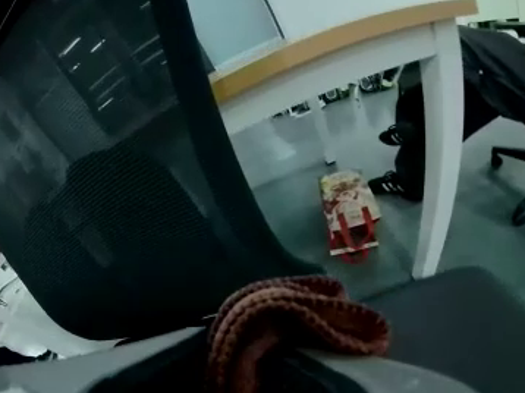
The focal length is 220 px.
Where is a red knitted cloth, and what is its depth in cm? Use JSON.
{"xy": [270, 327], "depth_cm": 7.9}
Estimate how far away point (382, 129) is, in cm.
126.0
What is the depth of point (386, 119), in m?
1.316
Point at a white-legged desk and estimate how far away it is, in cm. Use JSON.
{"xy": [431, 122], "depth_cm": 29.5}
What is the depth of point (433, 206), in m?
0.402
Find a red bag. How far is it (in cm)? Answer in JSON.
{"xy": [351, 210], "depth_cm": 78.6}
